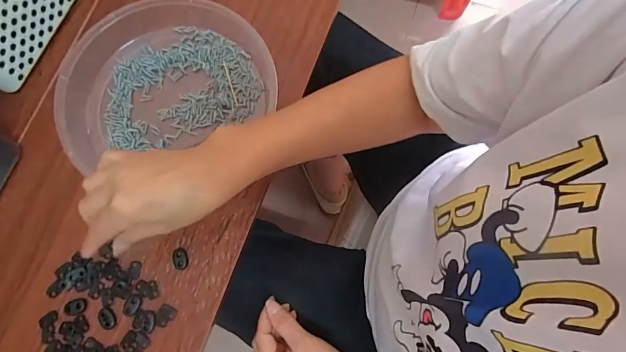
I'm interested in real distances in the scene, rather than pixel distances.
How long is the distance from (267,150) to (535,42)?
0.665ft

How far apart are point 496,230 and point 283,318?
23.5 cm

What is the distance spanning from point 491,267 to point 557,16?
0.508 feet

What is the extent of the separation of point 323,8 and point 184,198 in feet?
1.018

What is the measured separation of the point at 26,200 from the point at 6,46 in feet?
0.554

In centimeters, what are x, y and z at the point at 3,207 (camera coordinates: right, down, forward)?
(-35.4, 3.6, 42.5)

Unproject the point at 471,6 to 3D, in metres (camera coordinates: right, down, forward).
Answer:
(0.471, -0.505, 1.151)

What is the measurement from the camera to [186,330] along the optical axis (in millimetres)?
384

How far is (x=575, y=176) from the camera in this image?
0.695 ft

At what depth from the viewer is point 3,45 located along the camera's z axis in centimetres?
39.9

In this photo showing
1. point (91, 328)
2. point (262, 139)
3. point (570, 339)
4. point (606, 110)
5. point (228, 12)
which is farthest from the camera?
point (228, 12)

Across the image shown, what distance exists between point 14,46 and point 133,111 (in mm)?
140

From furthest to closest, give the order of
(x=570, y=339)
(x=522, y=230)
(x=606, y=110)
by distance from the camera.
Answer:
(x=522, y=230)
(x=606, y=110)
(x=570, y=339)

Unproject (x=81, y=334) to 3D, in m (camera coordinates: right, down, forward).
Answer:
(-0.237, 0.162, 0.380)

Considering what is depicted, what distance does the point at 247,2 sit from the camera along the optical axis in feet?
1.628

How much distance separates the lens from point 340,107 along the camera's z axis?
342 mm

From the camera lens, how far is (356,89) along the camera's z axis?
347mm

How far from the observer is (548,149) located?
0.755ft

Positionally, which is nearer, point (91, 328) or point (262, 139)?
point (262, 139)

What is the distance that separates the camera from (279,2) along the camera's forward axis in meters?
0.488

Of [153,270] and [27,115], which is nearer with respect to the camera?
[153,270]

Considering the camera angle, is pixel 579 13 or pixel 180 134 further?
pixel 180 134

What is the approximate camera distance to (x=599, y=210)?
7.34 inches
